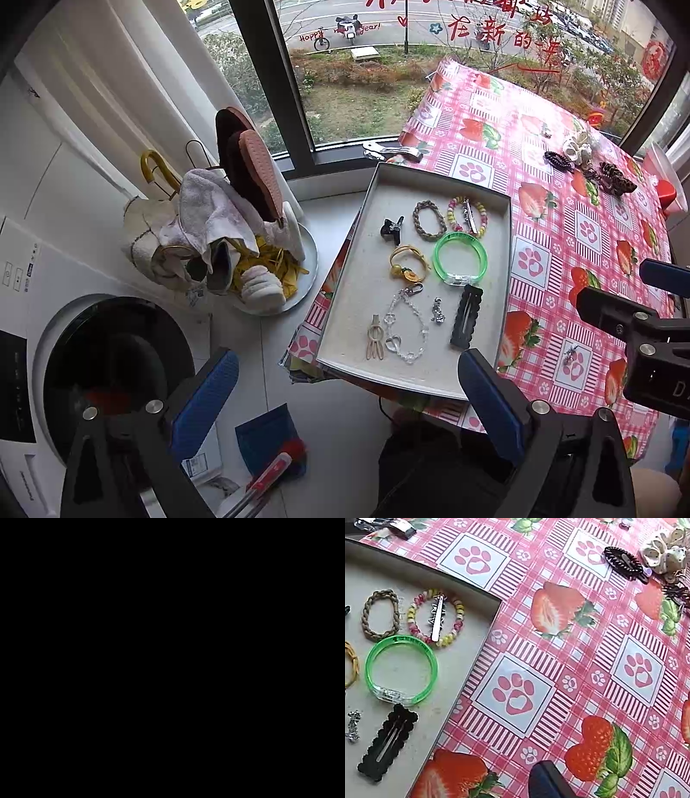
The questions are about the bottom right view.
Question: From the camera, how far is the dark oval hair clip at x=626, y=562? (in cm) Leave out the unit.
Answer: 46.4

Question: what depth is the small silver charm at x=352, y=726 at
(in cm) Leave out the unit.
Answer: 29.7

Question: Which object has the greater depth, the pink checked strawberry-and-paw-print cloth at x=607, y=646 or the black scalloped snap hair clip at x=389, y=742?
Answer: pink checked strawberry-and-paw-print cloth

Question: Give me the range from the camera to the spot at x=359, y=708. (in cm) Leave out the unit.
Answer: 30.6

